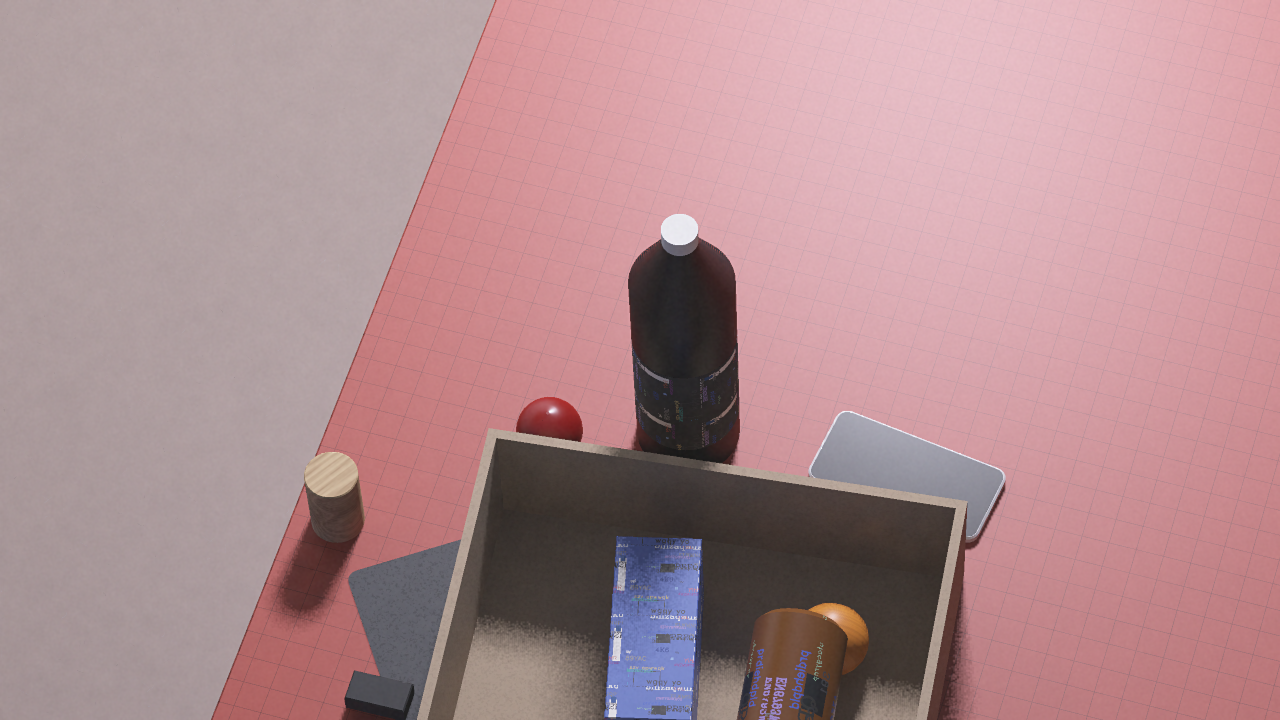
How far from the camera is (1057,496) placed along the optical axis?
4.283 m

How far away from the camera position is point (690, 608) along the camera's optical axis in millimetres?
4125

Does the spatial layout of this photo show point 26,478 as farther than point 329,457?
Yes

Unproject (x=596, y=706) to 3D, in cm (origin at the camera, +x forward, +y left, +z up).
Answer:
(418.8, 3.6, -28.6)

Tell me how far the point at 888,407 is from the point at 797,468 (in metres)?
0.098

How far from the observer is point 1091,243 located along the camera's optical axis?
173.86 inches

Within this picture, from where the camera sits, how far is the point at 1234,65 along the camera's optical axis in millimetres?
4511

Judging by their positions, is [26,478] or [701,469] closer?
[701,469]

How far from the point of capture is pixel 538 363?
4.369 meters

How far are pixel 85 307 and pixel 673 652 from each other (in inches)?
61.64

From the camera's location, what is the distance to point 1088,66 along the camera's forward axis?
4.515 metres

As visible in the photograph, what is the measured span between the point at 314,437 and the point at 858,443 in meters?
1.226

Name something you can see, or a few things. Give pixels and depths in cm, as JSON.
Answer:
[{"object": "bottle", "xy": [685, 346], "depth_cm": 413.2}, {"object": "cylinder", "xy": [334, 497], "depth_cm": 421.7}]

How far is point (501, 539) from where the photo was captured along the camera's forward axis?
168.29 inches

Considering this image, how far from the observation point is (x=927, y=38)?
178.60 inches

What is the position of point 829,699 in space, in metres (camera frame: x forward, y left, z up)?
(4.074, -0.152, -0.272)

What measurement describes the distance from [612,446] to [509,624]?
0.193 m
